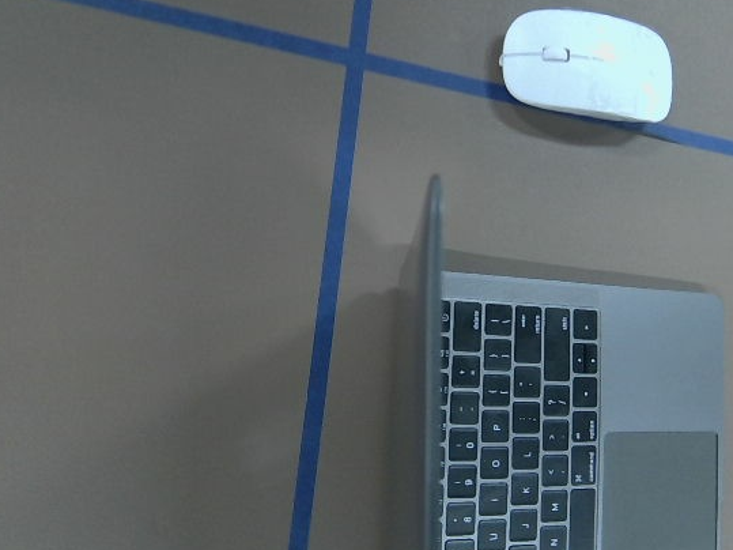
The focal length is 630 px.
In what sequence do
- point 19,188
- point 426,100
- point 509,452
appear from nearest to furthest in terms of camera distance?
point 19,188 < point 509,452 < point 426,100

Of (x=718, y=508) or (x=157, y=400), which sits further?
(x=718, y=508)

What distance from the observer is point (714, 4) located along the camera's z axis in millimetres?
417

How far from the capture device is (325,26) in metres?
0.35

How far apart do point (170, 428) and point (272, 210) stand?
12.3 centimetres

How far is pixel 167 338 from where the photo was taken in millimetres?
320

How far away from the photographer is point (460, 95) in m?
0.37

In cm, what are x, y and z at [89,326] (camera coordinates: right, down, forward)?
(-13.6, 2.5, 31.1)

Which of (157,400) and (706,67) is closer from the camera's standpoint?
(157,400)

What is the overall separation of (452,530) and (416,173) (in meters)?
0.19

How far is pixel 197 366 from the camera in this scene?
0.32 m

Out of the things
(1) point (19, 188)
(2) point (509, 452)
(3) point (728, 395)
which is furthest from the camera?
(3) point (728, 395)

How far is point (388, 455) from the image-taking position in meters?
0.34

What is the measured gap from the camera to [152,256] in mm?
321

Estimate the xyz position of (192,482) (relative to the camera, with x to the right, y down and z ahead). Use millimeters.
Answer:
(-87, 104, 316)

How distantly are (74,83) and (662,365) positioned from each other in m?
0.36

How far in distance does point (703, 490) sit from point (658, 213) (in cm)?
17.1

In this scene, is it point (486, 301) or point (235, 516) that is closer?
point (235, 516)

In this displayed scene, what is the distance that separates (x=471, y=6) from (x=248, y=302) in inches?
8.64

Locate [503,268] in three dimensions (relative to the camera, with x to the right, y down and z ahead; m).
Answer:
(0.080, -0.004, 0.367)

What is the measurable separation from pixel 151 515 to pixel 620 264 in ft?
0.98

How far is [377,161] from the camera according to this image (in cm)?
35.5

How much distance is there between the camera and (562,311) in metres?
0.36
